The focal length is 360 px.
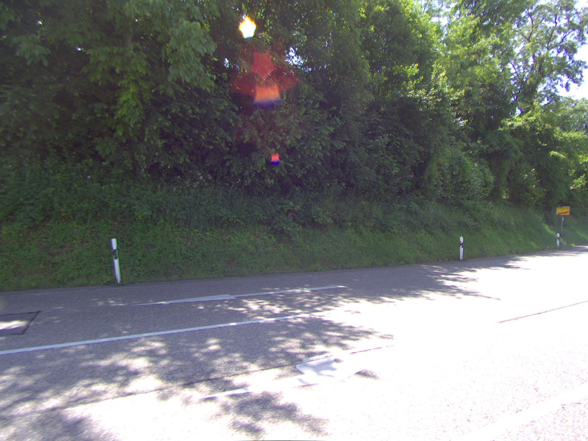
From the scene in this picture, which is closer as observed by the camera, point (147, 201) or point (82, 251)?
point (82, 251)

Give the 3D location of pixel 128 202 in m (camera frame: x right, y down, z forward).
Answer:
(-5.10, -0.52, 10.99)

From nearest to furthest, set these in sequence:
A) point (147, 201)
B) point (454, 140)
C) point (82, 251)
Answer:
point (82, 251), point (147, 201), point (454, 140)

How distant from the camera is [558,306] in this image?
22.0 ft

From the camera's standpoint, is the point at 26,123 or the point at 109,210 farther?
the point at 26,123

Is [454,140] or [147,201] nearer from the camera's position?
[147,201]

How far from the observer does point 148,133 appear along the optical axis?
10.9 m

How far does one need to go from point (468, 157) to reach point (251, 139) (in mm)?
19205

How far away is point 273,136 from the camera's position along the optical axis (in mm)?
13206

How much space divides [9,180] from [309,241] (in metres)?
9.17

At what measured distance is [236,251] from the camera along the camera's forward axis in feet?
37.2

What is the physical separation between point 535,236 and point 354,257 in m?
20.0

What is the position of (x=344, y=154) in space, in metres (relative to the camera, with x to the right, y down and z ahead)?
(2.34, -2.95, 16.94)

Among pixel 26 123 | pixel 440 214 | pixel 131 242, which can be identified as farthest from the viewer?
pixel 440 214

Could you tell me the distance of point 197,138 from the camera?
46.8 feet

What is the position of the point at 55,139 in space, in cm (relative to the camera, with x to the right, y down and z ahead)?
(-813, -265, 1210)

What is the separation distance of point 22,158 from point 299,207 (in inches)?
364

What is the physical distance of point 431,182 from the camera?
852 inches

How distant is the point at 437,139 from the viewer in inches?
836

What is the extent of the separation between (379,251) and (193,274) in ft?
27.0

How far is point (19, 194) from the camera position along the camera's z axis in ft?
31.3

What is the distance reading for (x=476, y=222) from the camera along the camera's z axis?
21.6 m

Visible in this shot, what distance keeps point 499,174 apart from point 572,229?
12.6 metres
